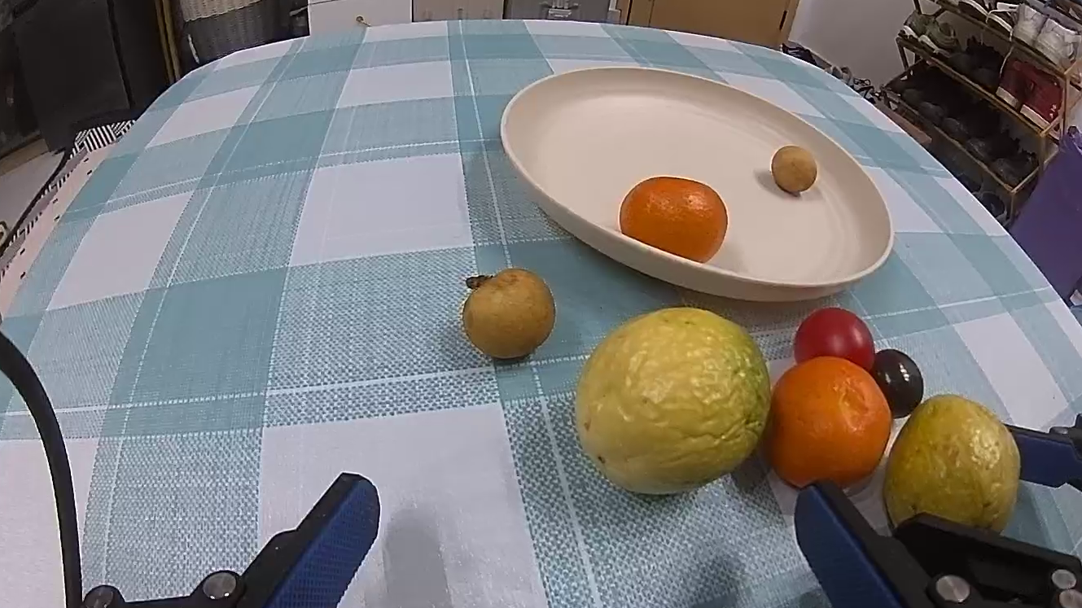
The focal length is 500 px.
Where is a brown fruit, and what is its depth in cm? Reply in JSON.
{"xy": [509, 313], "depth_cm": 18.0}
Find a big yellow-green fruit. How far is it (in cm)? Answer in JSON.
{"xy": [672, 400], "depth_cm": 13.6}
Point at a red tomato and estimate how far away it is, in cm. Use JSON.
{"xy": [834, 335], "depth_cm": 19.5}
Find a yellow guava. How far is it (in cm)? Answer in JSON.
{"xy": [952, 461], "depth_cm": 12.3}
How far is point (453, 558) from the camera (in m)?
0.146
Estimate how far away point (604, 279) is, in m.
0.240
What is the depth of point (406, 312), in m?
0.209
